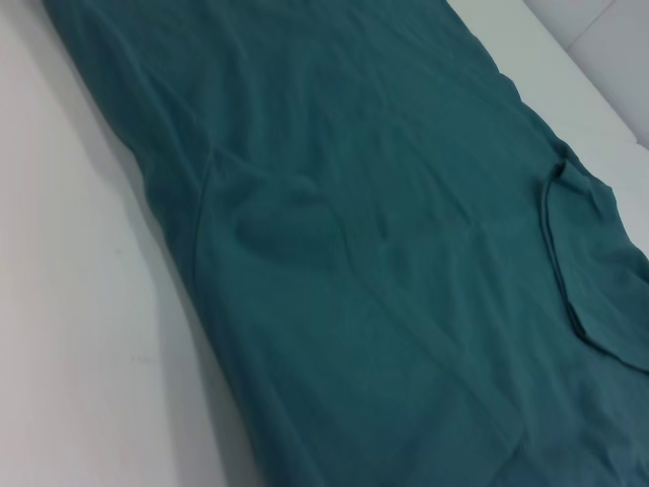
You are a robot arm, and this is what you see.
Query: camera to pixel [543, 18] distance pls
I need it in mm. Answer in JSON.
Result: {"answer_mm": 976}
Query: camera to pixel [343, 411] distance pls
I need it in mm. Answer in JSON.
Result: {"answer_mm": 251}
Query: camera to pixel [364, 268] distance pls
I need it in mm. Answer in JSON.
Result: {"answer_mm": 320}
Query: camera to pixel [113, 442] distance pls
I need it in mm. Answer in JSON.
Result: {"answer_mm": 200}
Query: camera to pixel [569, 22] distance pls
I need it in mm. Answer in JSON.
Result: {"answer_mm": 945}
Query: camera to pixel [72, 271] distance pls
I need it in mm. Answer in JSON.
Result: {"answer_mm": 229}
